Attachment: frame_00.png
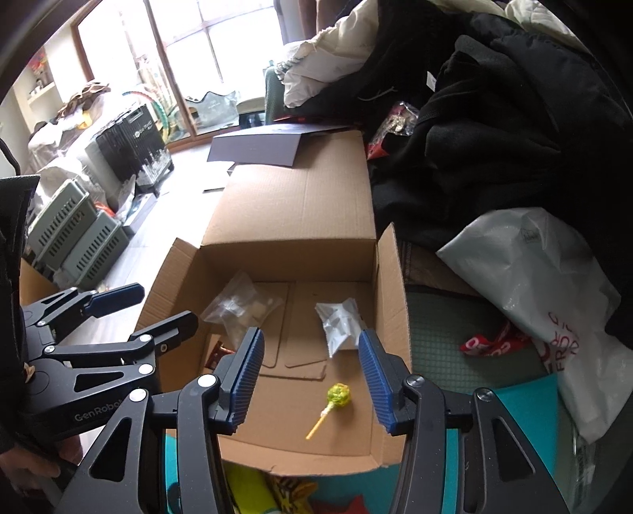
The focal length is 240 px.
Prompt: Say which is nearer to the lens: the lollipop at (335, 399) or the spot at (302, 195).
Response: lollipop at (335, 399)

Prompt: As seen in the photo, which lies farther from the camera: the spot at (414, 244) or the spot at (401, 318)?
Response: spot at (414, 244)

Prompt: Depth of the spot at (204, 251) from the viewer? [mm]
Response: 311

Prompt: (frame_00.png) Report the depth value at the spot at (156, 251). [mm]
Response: 1067

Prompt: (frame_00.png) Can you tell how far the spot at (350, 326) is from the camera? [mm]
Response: 267

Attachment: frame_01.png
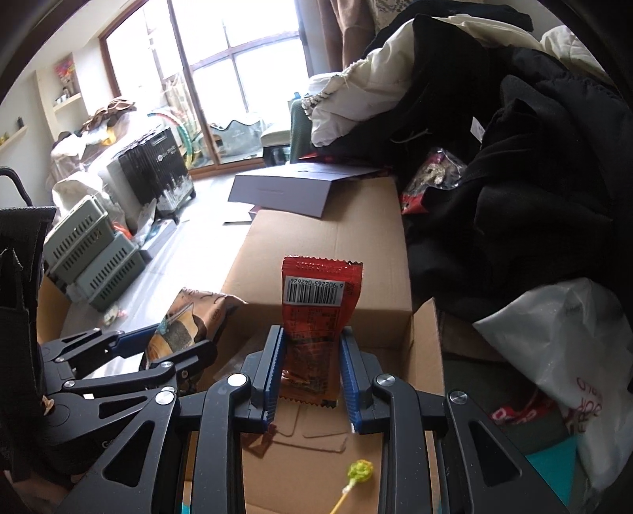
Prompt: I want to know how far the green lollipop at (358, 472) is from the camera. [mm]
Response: 176

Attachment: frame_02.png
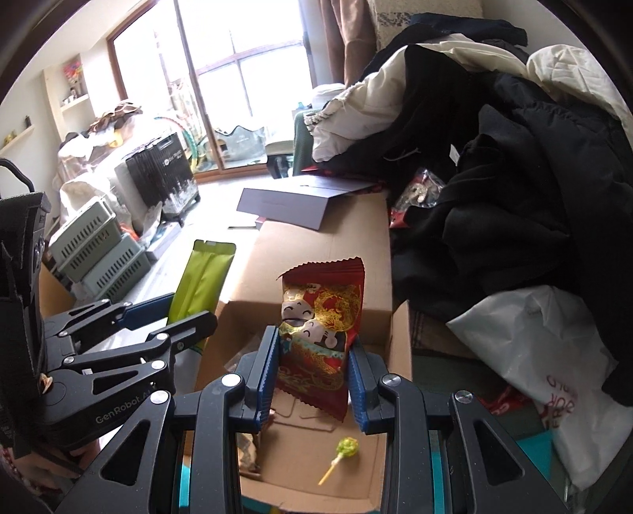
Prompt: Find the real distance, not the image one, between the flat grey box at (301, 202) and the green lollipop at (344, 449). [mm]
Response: 381

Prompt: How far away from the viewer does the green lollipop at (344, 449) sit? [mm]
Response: 226

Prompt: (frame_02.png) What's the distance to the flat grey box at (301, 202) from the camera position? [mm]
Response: 413

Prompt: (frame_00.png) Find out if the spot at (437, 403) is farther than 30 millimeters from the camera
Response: yes

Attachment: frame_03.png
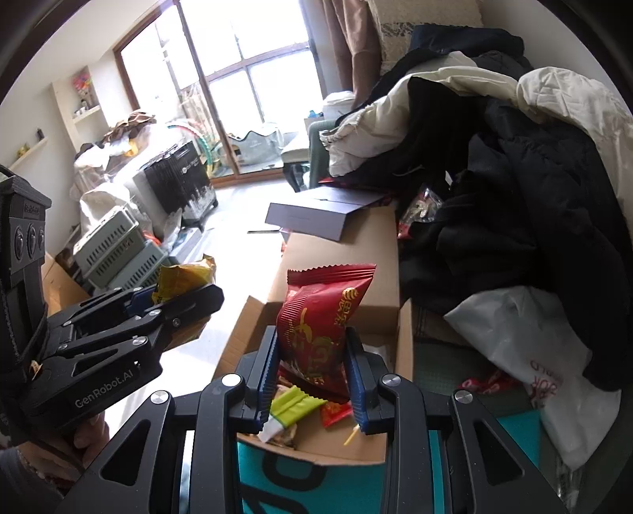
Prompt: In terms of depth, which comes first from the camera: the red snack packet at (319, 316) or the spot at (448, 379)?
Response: red snack packet at (319, 316)

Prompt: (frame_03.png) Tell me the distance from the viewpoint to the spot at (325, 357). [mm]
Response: 102

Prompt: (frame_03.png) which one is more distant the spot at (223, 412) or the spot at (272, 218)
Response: spot at (272, 218)

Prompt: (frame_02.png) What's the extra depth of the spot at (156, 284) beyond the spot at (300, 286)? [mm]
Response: 1041

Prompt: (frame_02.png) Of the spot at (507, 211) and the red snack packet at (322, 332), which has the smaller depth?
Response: red snack packet at (322, 332)

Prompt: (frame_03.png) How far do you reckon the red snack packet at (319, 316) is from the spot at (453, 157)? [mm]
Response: 375

